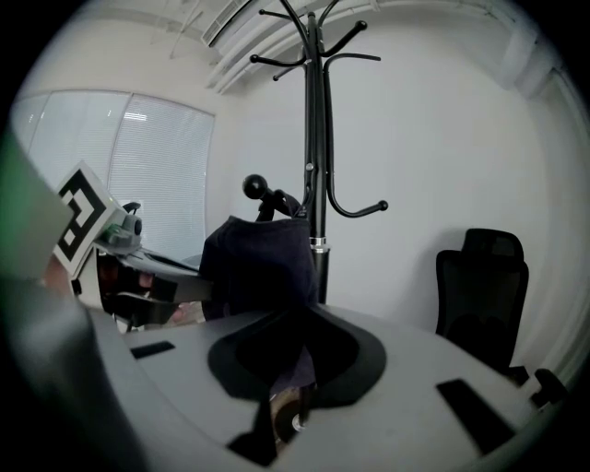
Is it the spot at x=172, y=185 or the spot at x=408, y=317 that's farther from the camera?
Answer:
spot at x=172, y=185
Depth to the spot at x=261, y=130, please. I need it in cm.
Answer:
121.7
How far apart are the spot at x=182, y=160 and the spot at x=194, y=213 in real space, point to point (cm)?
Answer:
62.2
